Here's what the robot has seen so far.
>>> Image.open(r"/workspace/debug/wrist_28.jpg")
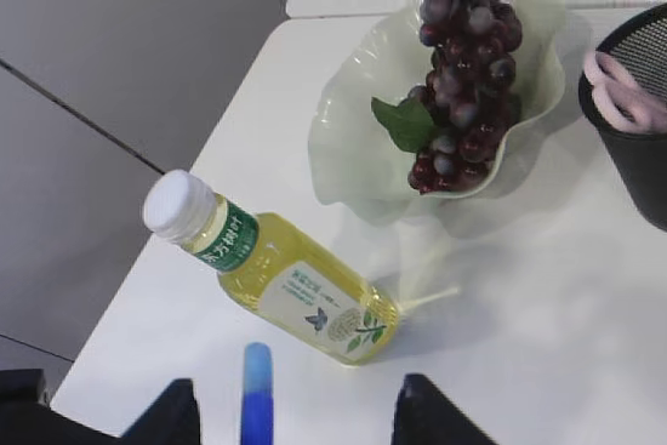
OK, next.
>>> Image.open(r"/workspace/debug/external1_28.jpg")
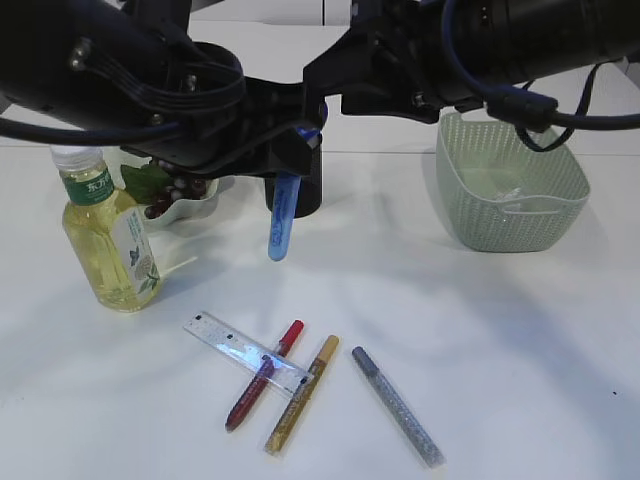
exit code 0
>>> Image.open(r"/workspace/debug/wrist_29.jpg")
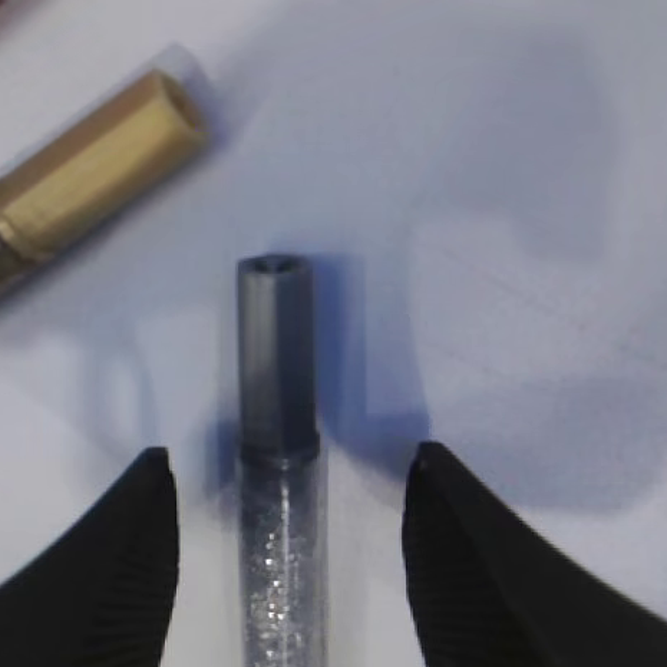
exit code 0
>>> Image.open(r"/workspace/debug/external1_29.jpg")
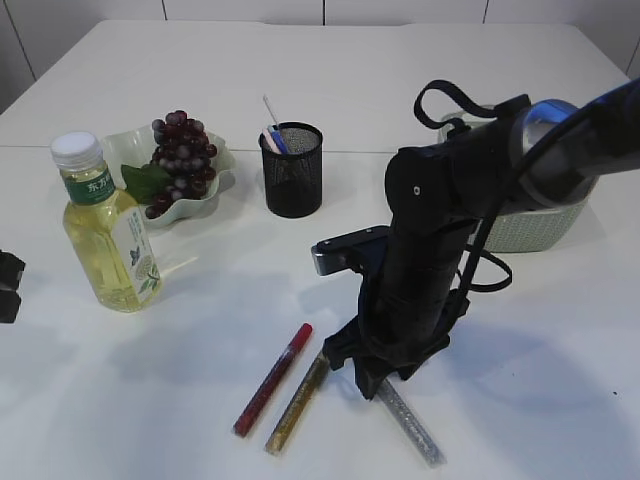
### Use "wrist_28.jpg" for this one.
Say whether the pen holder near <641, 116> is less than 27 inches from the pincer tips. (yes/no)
Yes

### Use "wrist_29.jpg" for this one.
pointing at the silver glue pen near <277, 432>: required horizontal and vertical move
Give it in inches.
0.1 inches left, 0.5 inches up

